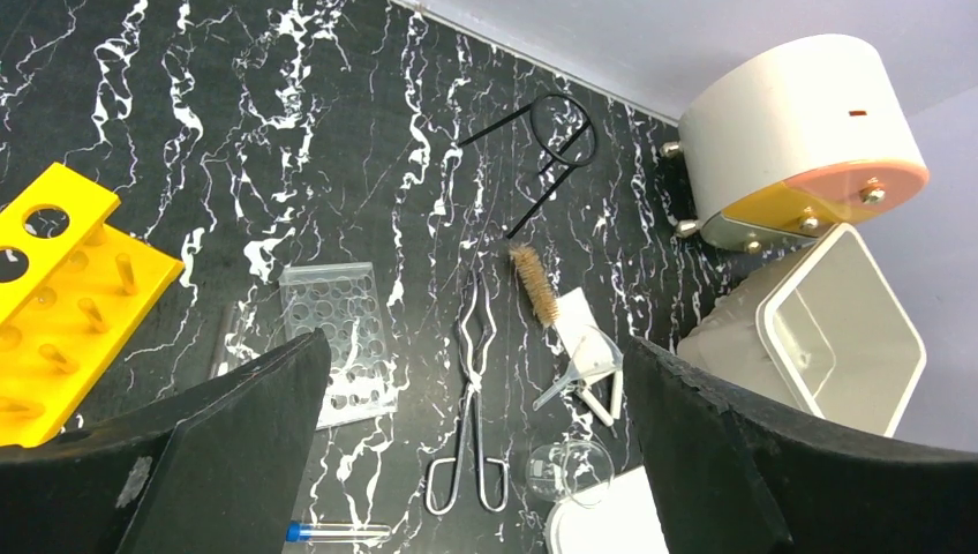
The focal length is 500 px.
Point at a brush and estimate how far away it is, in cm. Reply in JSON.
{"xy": [524, 256], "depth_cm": 54.1}
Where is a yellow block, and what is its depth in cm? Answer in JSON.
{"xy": [76, 305], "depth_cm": 34.8}
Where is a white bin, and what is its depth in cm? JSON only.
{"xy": [810, 337], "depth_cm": 74.3}
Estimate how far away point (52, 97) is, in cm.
39.1
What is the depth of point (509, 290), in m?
0.55
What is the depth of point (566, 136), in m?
0.66
